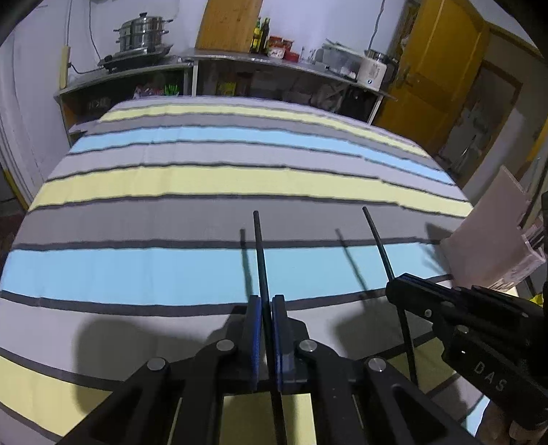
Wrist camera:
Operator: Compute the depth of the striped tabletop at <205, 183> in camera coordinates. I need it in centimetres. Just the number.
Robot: 20.5
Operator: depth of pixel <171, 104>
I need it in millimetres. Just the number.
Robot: 335
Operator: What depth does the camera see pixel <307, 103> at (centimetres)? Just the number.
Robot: 133.0
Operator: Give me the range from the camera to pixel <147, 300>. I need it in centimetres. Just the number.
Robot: 12.3
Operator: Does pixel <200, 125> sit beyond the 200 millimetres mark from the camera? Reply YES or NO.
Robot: YES
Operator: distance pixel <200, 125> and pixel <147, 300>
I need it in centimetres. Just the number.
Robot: 25.2
